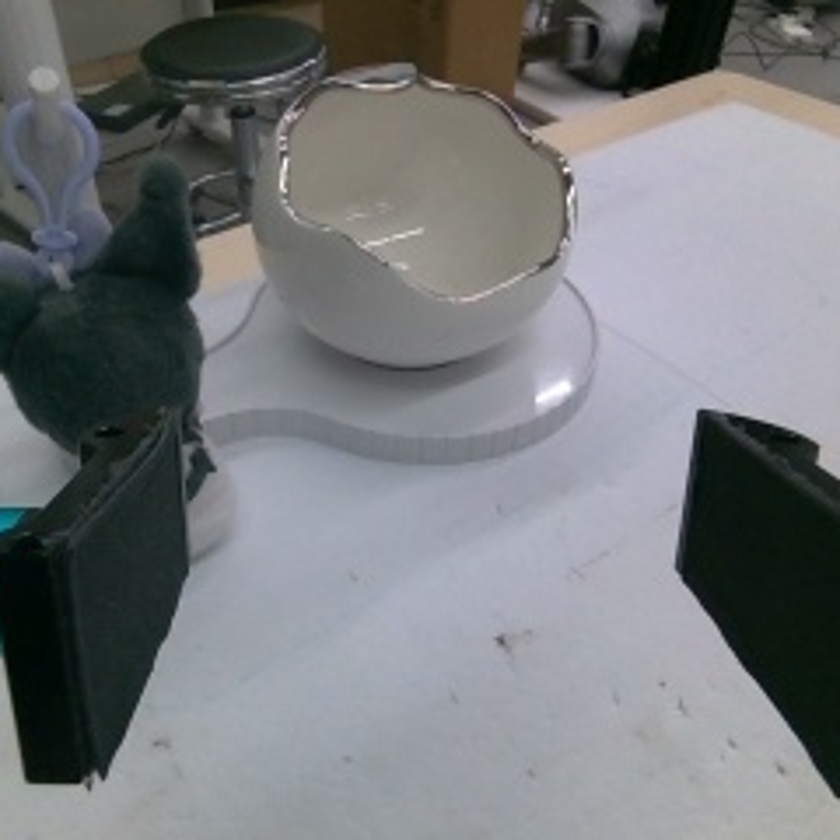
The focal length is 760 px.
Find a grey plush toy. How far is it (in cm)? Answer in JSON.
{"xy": [78, 344], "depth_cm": 22.3}
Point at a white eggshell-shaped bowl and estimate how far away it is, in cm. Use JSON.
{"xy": [414, 225], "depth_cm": 36.5}
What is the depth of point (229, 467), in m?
0.310
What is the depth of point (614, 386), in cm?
35.1
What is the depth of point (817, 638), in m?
0.076
